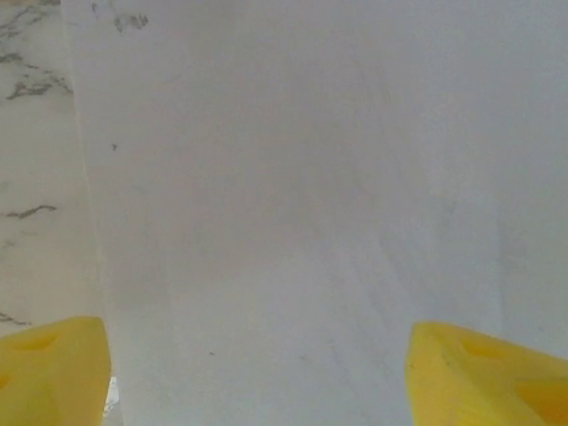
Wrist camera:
* **estimated depth of the surface at (368, 300):** 14 cm
* **estimated depth of the white sheet at pixel (361, 174):** 13 cm
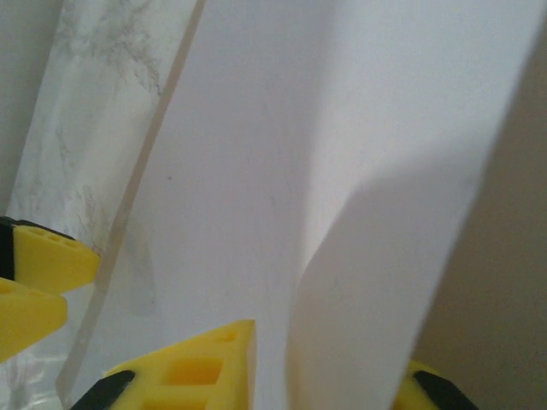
* **estimated depth of the sheet at pixel (376, 283):** 10 cm
* **estimated depth of the surface at (175, 168):** 19 cm
